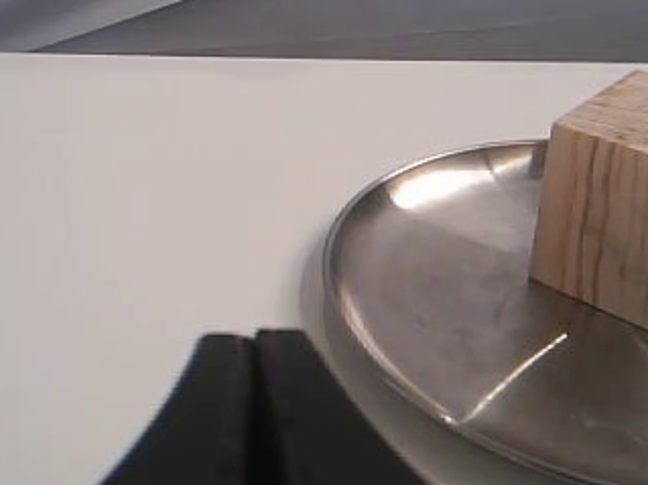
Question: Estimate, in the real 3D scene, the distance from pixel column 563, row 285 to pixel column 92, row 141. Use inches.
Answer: 10.7 inches.

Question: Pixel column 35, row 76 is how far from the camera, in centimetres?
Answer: 62.9 centimetres.

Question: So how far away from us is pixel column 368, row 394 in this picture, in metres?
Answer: 0.368 metres.

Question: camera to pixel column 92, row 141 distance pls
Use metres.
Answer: 0.556 metres.

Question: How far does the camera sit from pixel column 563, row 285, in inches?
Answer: 17.0 inches.

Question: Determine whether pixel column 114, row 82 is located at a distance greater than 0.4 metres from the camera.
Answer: Yep.

